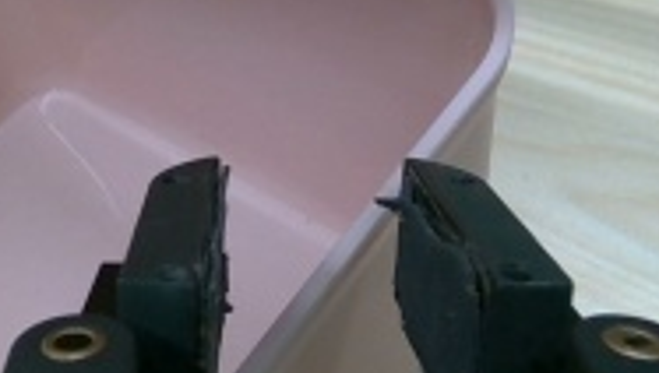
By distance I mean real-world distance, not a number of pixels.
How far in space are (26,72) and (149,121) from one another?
0.191 ft

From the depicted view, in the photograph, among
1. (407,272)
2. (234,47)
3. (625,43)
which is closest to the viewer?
(407,272)

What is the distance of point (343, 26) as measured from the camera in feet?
0.61

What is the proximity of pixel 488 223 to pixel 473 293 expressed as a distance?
0.01 metres

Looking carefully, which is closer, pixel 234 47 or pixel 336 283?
pixel 336 283

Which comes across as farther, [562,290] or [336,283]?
[336,283]

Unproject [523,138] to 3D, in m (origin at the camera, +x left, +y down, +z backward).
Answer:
(-0.066, -0.017, -0.273)

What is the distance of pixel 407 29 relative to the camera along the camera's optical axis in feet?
0.57

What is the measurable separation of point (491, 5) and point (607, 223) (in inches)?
5.49

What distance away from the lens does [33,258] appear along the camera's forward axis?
0.27 metres

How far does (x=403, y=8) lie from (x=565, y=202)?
11.3 centimetres

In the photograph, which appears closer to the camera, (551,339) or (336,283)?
(551,339)

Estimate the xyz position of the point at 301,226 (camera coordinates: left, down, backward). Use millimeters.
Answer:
(10, 14, -259)

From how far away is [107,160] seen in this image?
287mm

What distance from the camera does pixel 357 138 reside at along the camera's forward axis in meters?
0.22

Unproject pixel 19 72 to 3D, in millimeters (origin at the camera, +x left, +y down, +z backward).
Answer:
(124, -46, -294)

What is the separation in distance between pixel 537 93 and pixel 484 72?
0.18m

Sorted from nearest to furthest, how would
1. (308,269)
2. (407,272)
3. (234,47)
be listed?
1. (407,272)
2. (234,47)
3. (308,269)

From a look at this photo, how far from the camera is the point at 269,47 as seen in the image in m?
0.21

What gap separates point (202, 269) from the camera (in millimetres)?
75

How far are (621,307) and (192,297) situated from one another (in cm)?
18.9

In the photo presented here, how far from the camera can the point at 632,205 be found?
0.25m

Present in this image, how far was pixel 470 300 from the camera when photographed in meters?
0.08
